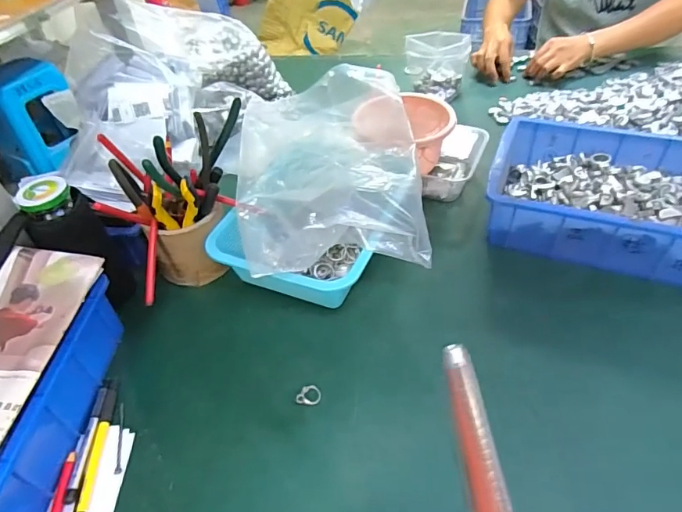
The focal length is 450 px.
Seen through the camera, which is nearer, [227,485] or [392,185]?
[227,485]

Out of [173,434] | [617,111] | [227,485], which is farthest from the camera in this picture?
[617,111]

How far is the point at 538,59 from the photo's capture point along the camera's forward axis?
2.829ft

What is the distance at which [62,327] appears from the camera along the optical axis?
399 millimetres

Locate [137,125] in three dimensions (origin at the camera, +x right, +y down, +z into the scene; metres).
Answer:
(-0.271, -0.173, 0.600)

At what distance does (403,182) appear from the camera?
484 mm

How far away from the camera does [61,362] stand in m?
0.410

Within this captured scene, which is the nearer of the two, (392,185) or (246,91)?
(392,185)

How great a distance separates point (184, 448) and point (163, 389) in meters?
0.075

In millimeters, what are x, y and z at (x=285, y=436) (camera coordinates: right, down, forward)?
(-53, 172, 431)

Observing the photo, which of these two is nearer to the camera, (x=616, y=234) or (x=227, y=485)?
(x=227, y=485)

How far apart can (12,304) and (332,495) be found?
1.109 feet

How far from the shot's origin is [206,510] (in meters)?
0.389

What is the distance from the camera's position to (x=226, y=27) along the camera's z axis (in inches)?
34.65

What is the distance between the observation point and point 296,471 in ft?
1.334

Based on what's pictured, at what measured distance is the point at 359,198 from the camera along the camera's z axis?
0.472 m

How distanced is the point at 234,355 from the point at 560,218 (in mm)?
409

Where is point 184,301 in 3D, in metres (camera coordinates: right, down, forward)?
(-0.196, 0.057, 0.567)

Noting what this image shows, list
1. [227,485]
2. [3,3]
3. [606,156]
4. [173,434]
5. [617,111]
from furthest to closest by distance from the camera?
[3,3] > [617,111] > [606,156] > [173,434] > [227,485]

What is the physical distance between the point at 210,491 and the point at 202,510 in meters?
0.016

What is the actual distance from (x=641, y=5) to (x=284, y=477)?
1140 millimetres

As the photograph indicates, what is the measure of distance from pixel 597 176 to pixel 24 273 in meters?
0.667

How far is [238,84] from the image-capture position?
2.744ft
